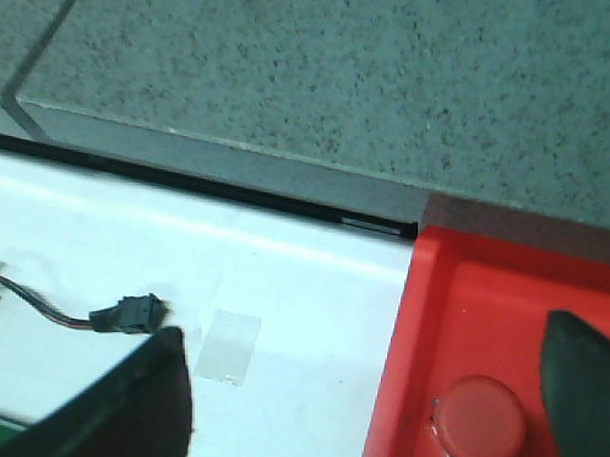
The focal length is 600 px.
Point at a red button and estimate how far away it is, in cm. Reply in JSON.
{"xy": [479, 415], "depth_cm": 25.3}
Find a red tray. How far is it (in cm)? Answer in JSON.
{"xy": [479, 297], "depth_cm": 35.7}
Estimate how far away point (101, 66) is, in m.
0.34
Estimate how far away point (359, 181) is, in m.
0.30
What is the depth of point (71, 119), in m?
0.34
